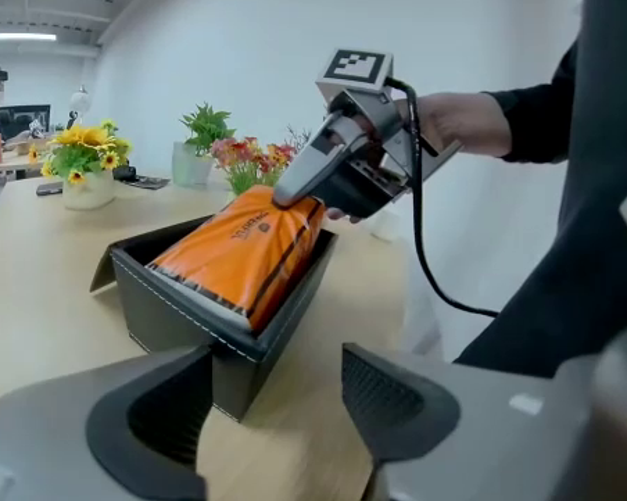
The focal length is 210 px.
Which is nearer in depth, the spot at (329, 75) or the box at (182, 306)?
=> The box at (182, 306).
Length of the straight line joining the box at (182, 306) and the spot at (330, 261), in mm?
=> 342 mm.
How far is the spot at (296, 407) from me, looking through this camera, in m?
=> 0.146 m.
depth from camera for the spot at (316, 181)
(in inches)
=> 7.4 in.
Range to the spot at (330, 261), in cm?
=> 41.8 cm.
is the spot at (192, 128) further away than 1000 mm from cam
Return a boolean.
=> False
